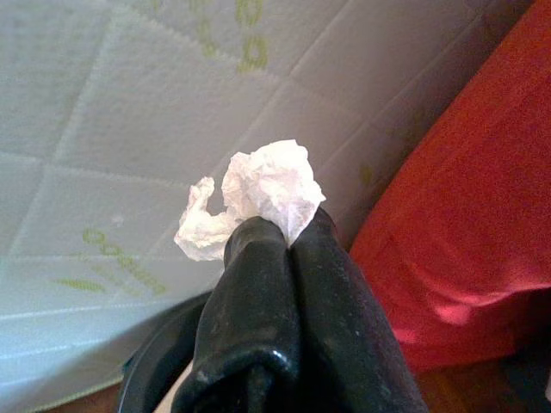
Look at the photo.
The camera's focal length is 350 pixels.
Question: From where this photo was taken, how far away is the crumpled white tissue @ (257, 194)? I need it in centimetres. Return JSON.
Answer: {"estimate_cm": 8.9}

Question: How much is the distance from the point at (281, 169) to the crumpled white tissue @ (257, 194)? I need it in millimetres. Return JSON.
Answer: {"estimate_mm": 9}

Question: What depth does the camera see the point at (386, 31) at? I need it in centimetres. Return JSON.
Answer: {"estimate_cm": 21.1}

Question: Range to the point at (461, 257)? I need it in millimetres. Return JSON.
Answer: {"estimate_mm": 242}

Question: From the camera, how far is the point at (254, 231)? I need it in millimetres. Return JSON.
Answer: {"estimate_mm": 78}

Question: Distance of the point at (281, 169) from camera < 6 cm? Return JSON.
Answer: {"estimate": false}

